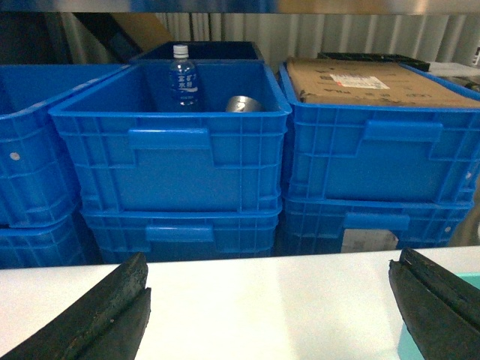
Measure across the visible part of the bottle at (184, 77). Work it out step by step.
Actual span: about 6.0 cm
Endpoints: (169, 79), (197, 77)
Span in the image = sqrt((197 - 169)^2 + (79 - 77)^2) = 28 px
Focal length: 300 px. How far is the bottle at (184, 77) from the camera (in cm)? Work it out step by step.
Distance from the camera = focal length * actual span / span in the image = 300 * 6.0 / 28 = 64.3 cm
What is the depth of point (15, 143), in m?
0.360
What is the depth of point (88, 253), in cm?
50.3
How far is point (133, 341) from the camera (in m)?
0.092
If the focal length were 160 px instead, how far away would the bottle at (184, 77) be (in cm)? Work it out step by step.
Distance from the camera = focal length * actual span / span in the image = 160 * 6.0 / 28 = 34.3 cm
